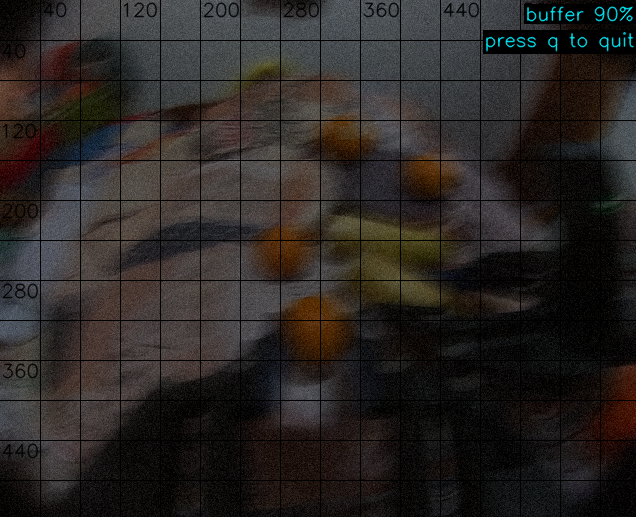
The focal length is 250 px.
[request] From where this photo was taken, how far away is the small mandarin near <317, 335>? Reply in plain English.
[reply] The camera is 9.7 centimeters from the small mandarin near <317, 335>.
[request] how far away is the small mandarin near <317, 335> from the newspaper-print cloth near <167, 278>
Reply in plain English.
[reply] 12.9 centimeters
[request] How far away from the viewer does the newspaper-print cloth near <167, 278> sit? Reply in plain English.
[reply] It's about 15.8 centimeters away.
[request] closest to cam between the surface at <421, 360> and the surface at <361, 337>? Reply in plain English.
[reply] It looks like the surface at <361, 337> is nearer.
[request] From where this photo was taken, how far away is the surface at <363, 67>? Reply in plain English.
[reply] Roughly 115.0 centimeters.
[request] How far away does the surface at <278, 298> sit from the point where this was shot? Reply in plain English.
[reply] 16.0 centimeters or so.
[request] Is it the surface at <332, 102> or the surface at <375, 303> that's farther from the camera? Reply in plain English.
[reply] The more distant is the surface at <332, 102>.
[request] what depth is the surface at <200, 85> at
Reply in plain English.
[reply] The camera is 105.5 centimeters from the surface at <200, 85>.
